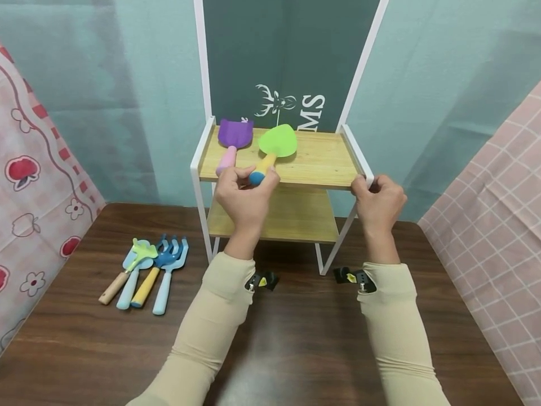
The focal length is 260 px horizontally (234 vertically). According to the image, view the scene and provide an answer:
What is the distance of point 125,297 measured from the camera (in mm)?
548

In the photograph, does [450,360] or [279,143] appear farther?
[450,360]

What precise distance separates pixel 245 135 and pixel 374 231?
306mm

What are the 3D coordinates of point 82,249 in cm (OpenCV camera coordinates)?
(-49.4, 13.4, 65.0)

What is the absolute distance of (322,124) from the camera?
24.66 inches

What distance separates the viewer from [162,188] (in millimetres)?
763

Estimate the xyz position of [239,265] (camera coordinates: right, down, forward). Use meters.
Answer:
(-0.042, 0.093, 0.349)

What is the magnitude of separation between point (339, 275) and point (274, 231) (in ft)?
0.586

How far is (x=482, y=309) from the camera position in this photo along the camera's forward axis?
635mm

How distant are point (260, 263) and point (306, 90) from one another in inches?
18.37

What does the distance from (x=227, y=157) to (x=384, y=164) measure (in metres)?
0.459

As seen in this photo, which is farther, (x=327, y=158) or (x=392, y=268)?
(x=327, y=158)

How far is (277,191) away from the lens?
0.655 metres

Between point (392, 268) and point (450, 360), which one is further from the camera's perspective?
point (450, 360)

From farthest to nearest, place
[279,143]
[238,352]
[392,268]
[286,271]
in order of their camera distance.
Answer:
[286,271] → [238,352] → [279,143] → [392,268]

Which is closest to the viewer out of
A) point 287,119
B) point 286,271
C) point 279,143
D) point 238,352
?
point 279,143

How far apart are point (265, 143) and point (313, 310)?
0.425m

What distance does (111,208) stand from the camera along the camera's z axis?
77.1 centimetres

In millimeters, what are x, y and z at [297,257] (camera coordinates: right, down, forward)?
(71, 162, 708)

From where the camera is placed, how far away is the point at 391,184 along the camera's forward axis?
0.408m

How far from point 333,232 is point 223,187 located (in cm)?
32.9

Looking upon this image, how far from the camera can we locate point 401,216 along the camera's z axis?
0.894m

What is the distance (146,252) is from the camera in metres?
0.639
